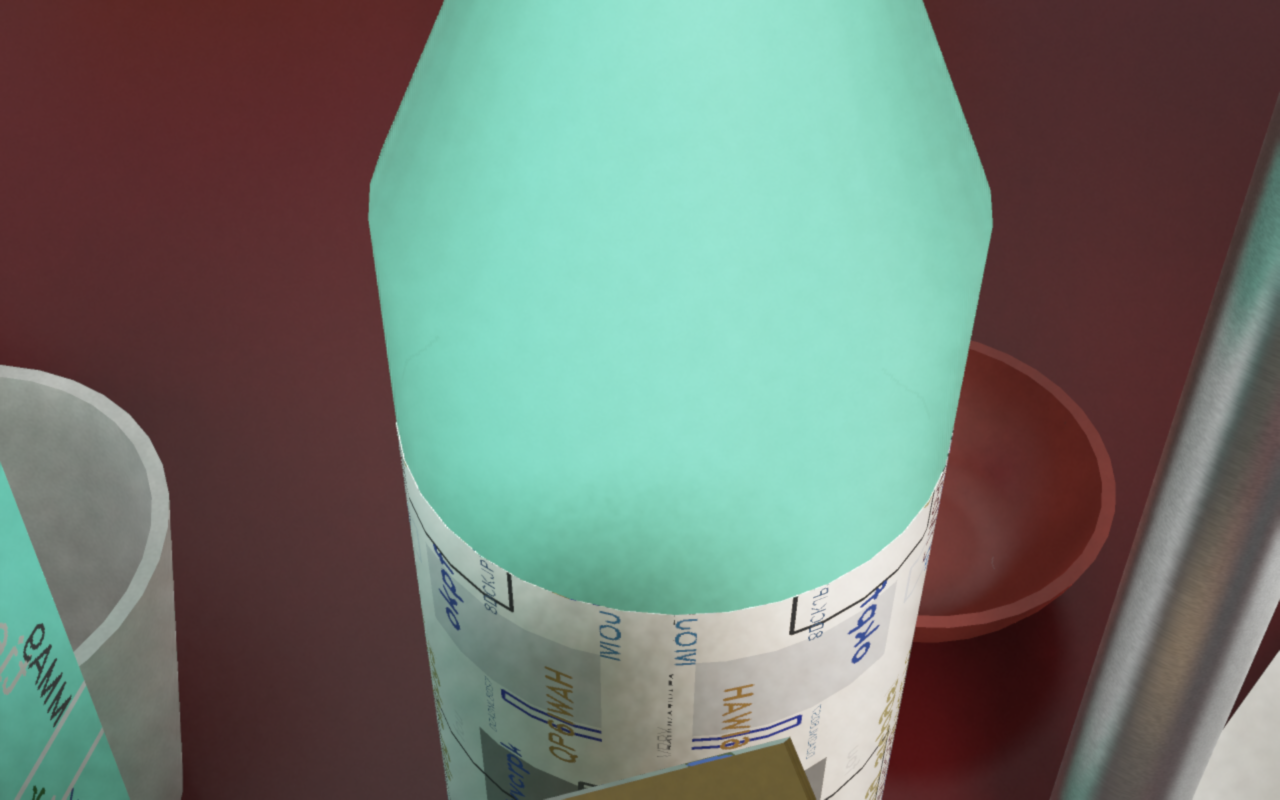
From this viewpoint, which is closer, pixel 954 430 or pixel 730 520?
pixel 730 520

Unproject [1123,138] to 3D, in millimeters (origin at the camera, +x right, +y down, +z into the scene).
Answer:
(145, -78, 525)

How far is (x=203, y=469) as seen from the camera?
1.414 feet

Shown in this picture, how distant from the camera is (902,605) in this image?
9.44 inches

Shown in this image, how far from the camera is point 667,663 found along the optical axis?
22.1 centimetres

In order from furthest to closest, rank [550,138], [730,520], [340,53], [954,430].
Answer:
[340,53]
[954,430]
[730,520]
[550,138]

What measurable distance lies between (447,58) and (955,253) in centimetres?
6.1

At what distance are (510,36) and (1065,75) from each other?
0.400 m

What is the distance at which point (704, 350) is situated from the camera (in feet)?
0.609

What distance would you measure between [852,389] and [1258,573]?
7.5cm

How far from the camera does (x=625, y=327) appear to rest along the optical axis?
0.185 metres

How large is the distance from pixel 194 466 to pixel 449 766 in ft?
0.575

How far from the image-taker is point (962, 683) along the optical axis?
38.8 cm

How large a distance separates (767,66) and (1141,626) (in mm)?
115

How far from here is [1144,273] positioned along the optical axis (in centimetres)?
48.3

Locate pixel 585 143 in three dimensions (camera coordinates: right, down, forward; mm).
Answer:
(-6, -26, 179)

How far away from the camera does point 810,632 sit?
0.223 metres

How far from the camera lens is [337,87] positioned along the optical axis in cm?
54.1

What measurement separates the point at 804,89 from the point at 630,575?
0.210 feet

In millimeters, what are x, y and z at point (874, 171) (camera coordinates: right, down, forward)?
(25, -24, 185)

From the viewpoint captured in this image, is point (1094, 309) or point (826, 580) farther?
point (1094, 309)

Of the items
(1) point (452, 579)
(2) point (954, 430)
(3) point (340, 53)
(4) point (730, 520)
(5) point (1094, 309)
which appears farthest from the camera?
(3) point (340, 53)

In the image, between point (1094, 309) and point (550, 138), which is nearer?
point (550, 138)
